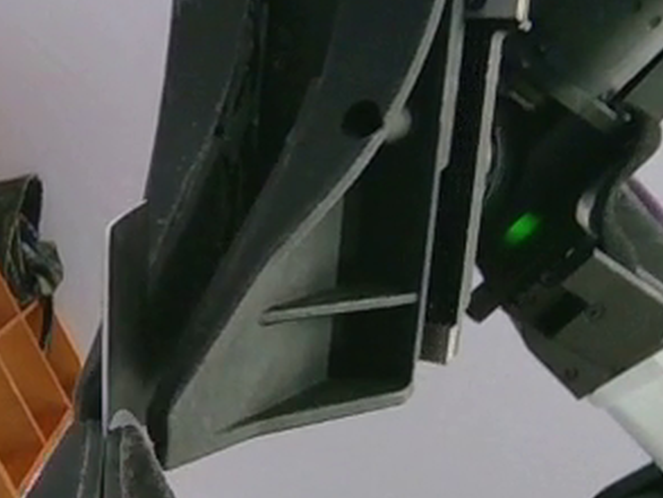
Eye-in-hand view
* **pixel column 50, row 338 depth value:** 31.0 in
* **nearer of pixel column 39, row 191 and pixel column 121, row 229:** pixel column 121, row 229
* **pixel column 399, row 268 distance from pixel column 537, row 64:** 3.9 in
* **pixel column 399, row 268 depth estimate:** 8.9 in
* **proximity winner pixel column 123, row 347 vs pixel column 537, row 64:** pixel column 123, row 347
